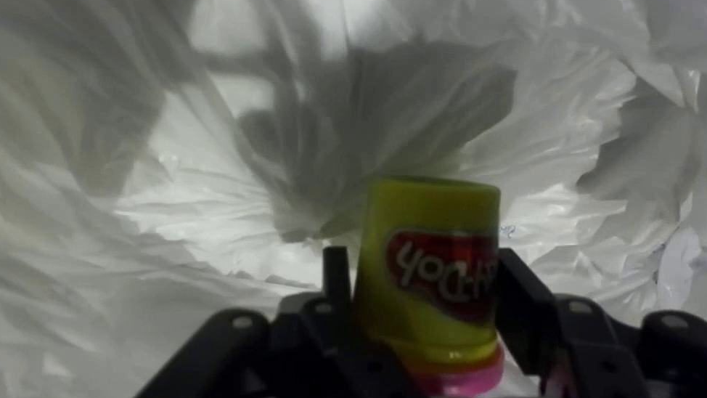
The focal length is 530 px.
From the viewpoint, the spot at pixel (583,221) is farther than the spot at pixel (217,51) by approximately 0.05 m.
